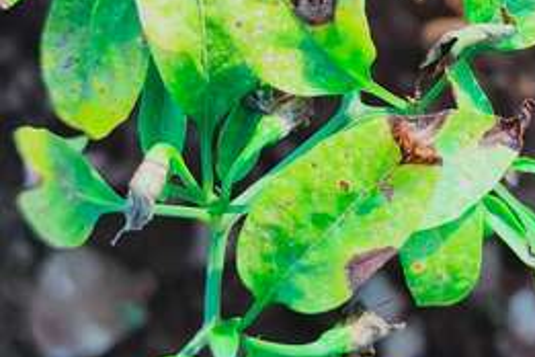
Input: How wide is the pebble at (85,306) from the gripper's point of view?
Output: 5.0 cm.
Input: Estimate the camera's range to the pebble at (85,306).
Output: 98.6 cm.
